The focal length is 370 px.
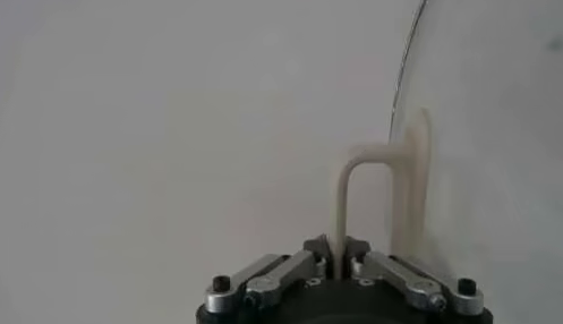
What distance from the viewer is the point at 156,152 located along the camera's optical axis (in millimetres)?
442

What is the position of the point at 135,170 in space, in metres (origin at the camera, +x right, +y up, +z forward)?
(-0.169, -0.010, 0.449)

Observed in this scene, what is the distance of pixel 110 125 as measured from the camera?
444 mm

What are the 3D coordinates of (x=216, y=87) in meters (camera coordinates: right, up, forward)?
(-0.071, 0.083, 0.421)

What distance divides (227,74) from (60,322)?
0.37 metres

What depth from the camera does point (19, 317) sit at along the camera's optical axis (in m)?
0.49

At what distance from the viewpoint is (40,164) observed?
0.46m

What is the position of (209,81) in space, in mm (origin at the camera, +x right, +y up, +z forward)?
(-80, 90, 421)

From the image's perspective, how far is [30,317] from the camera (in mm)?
492

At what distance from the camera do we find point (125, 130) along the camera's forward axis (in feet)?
1.46

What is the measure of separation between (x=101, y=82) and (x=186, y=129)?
0.11 meters

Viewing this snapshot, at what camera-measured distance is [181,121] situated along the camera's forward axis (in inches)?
17.03

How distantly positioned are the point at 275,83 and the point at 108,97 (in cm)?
19.4

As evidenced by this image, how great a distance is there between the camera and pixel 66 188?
46.3 cm

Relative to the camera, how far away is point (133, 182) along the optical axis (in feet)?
1.48
